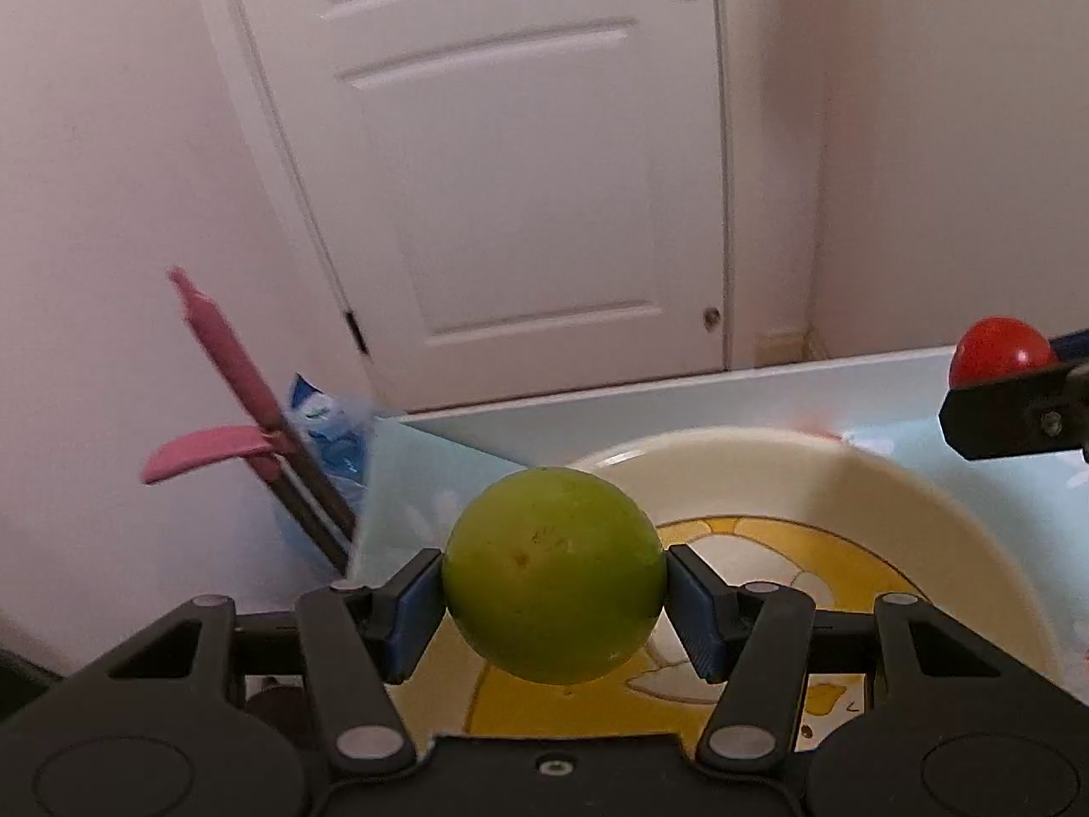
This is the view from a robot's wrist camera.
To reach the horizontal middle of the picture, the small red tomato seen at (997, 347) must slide left.
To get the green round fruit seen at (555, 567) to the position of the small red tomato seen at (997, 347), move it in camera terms 10.7 centimeters right, 4.7 centimeters up and 0.3 centimeters forward.
